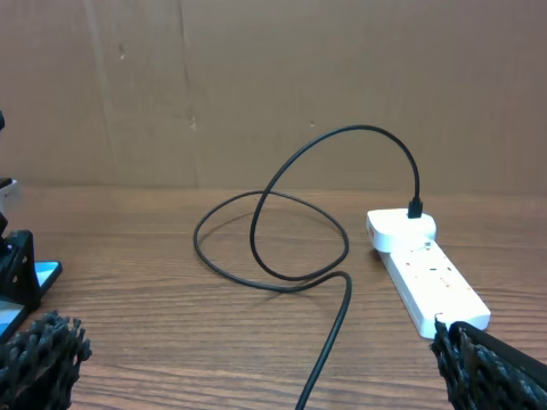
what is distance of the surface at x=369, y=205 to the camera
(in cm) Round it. 57 cm
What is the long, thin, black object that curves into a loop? It is a black cable.
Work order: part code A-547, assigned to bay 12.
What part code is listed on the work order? The part code listed is A-547.
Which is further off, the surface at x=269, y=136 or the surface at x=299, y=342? the surface at x=269, y=136
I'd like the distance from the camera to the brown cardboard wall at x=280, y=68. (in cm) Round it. 55 cm
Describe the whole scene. A white power strip with a white adapter at one end sits on a wooden surface, and a black cable runs from the adapter and loops across the table. Dark, textured gripper fingers show at the bottom corners, and part of a black object with a light blue area is at the left edge. A plain tan backdrop stands behind everything.
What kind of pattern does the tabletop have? The tabletop has a brown wood grain pattern with streaks running mostly from side to side.
